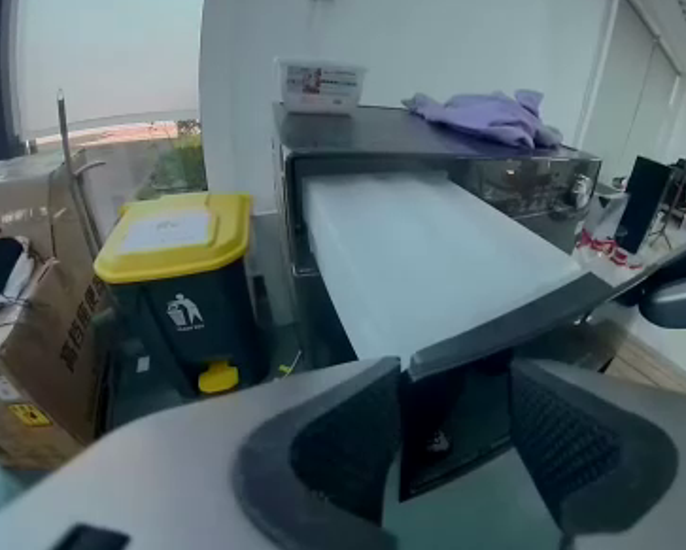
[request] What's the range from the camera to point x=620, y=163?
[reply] 215.5 cm
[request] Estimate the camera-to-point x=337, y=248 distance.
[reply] 16.9 cm
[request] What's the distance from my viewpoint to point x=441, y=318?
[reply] 12.7 cm
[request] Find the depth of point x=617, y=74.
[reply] 134.4 cm
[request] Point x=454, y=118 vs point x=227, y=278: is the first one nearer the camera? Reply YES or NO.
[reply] YES
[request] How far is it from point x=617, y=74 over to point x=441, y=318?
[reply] 320.3 cm
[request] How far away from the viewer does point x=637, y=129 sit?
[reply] 192.5 cm
